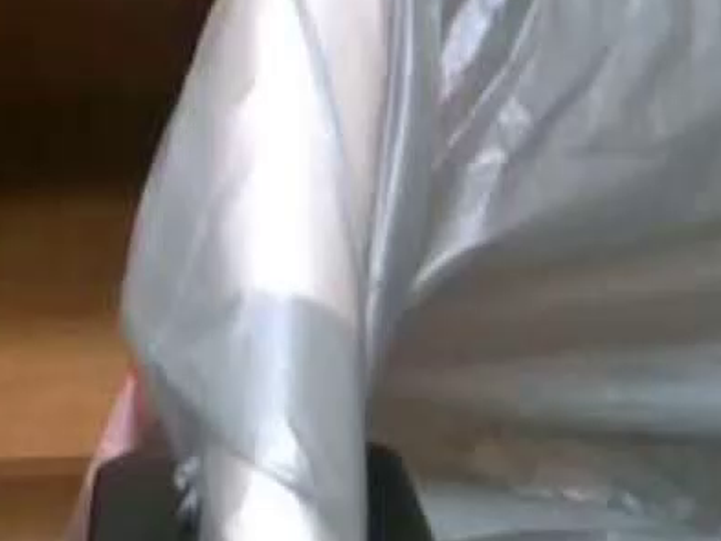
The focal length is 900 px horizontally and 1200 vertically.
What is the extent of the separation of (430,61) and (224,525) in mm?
56

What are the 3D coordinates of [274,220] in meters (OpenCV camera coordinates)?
(-0.011, -0.004, 0.110)

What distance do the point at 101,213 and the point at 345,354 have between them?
53.0 cm

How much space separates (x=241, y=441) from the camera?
10.5 cm

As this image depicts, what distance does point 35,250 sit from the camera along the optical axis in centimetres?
57.3

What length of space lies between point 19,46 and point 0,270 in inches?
6.64

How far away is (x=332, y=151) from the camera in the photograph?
11.2 centimetres

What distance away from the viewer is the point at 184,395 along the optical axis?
0.116 metres

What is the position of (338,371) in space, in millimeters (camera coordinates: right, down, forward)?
(-3, 9, 108)

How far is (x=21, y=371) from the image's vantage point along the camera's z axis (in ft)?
1.667

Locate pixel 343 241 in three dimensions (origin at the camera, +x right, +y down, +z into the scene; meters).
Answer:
(-0.002, -0.003, 0.111)

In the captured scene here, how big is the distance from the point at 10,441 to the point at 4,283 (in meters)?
0.106

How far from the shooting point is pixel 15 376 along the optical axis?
50.5 centimetres

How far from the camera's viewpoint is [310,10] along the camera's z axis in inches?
4.50

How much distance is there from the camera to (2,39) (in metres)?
0.656

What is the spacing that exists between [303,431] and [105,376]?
439 millimetres

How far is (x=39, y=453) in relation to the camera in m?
0.474
